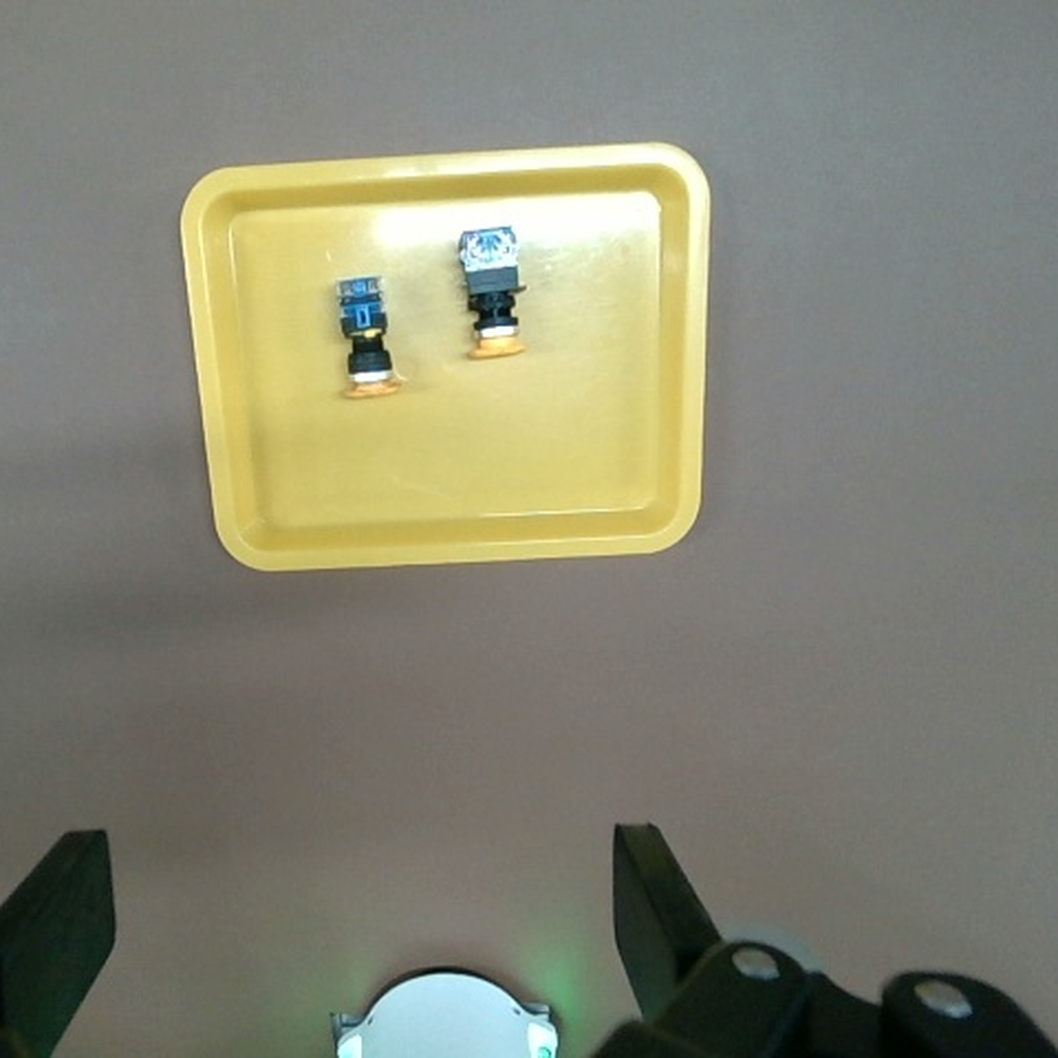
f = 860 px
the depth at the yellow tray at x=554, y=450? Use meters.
0.597
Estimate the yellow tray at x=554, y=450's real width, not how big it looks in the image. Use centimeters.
33.1
